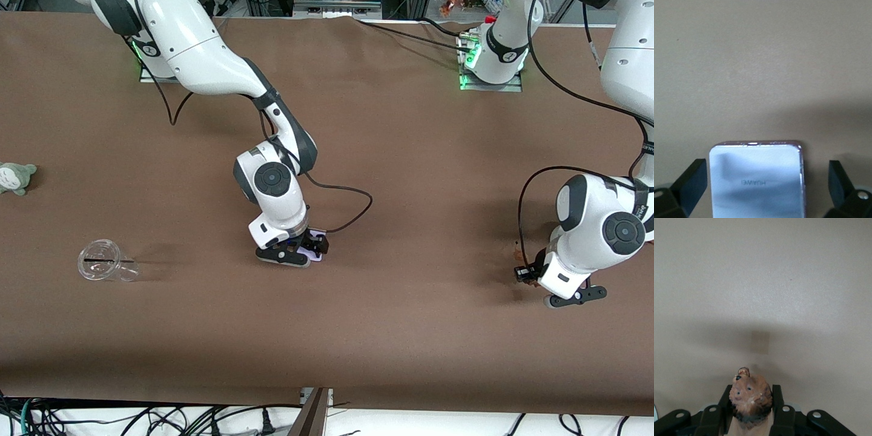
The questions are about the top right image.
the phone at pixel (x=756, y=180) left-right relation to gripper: Left
